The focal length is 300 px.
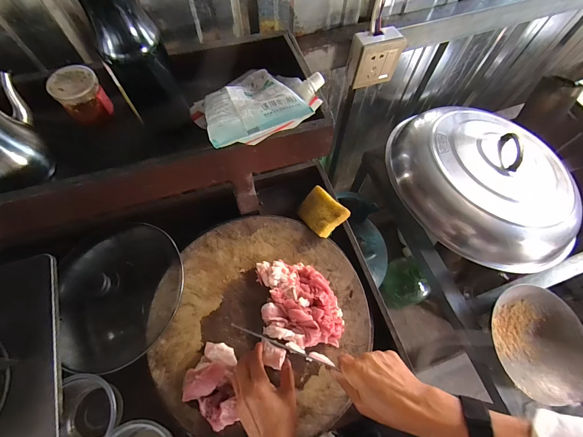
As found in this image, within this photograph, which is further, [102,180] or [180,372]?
[180,372]

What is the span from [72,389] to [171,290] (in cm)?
21.1

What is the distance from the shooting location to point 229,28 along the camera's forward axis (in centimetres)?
48.0

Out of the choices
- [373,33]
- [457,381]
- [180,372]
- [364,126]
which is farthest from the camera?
[457,381]

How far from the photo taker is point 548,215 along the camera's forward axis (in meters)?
0.665

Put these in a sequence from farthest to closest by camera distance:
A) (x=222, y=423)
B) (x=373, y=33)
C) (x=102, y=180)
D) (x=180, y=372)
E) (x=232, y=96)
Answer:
1. (x=373, y=33)
2. (x=180, y=372)
3. (x=222, y=423)
4. (x=232, y=96)
5. (x=102, y=180)

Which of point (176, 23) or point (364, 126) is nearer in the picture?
point (176, 23)

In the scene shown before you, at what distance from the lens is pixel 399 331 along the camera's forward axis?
122.7cm

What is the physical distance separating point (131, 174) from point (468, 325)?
0.708 metres

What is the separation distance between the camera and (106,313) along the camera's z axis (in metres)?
0.572

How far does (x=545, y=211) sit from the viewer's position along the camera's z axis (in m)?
0.671

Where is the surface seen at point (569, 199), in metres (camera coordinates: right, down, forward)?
(0.603, -0.041, 0.649)

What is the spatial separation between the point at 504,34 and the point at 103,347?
3.653ft

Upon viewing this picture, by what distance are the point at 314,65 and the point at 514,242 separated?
53.2 cm

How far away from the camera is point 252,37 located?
43.7 cm

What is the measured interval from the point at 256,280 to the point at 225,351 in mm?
122

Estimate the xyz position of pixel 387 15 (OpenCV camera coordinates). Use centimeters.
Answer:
(18.0, -37.9, 55.9)

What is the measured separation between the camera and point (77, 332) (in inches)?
20.29

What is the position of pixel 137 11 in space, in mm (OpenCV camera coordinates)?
(-153, -206, 298)

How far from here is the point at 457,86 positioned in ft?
2.781

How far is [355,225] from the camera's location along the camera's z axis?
0.863 metres

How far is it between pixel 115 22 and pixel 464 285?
1300 millimetres

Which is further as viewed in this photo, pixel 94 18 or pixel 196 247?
pixel 196 247
